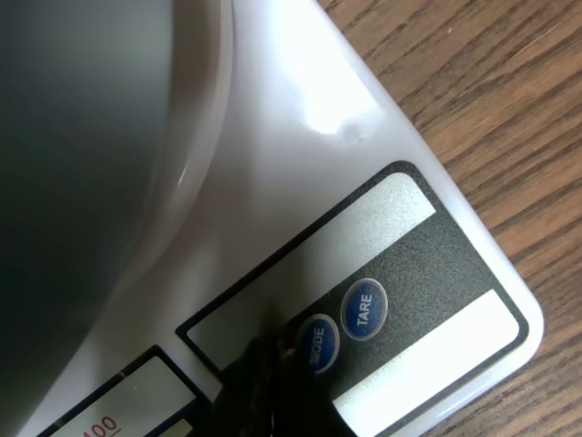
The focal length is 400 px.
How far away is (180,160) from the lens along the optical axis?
92 millimetres

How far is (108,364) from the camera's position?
3.74 inches

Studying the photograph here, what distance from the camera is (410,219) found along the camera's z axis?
0.090 metres

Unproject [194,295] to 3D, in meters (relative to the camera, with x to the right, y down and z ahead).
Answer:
(-0.023, 0.018, 0.093)

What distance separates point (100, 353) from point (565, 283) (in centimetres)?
12.5

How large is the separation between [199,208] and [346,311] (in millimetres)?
42

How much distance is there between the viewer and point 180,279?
0.092m

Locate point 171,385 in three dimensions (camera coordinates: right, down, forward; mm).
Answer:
(-30, 41, 96)

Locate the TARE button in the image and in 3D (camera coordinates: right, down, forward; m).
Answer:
[363, 307], at (0.017, 0.021, 0.094)

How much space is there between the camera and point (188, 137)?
9.1 cm

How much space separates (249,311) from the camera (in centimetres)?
9.3

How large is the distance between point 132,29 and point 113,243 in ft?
0.169

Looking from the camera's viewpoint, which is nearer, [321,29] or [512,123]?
[321,29]

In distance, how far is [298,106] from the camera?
88mm

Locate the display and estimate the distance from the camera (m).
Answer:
[121, 407], 0.097 m

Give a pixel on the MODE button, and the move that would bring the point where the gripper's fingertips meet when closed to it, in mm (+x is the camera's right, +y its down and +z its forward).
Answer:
[317, 344], offset (10, -4, 0)

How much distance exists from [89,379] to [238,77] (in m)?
0.081

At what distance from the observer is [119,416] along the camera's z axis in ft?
0.320
